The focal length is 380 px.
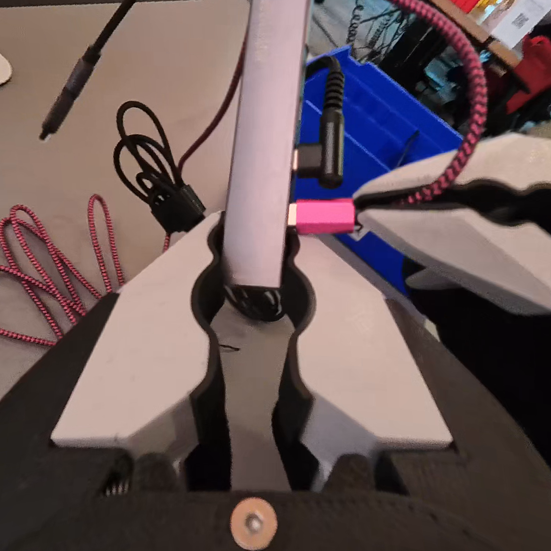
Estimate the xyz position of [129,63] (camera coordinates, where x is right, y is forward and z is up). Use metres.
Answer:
(-0.168, 0.415, 0.243)

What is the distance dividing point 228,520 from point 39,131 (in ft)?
1.17

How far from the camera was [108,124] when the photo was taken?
35.0cm

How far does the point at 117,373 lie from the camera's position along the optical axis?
7.4 cm

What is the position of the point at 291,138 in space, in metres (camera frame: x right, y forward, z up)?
(0.005, 0.119, 0.044)

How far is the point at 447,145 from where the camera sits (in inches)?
19.70

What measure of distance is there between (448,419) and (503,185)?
0.08m

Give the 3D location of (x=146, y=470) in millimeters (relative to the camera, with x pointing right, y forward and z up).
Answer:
(-20, 58, -30)

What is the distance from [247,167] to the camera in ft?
0.39

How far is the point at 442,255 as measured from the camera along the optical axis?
11.1 centimetres

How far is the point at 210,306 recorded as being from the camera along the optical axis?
10.2 centimetres

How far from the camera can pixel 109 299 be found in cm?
9.1

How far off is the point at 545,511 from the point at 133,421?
64 millimetres

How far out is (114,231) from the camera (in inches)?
11.56

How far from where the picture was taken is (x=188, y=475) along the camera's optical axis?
0.23 meters
